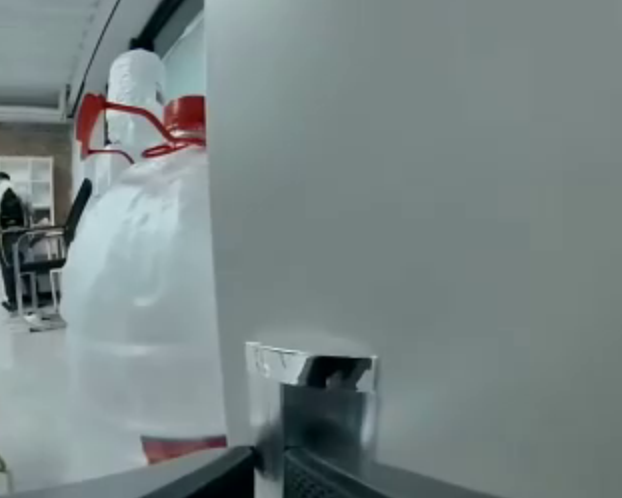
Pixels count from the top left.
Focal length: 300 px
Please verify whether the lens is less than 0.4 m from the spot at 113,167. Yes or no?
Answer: no
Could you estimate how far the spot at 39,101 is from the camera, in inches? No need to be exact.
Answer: 127 in
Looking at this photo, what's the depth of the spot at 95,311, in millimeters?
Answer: 169 mm
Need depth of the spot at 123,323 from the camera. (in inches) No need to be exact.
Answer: 7 in
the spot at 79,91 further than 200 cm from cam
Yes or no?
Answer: yes
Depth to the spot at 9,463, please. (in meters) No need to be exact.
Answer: 0.31 m
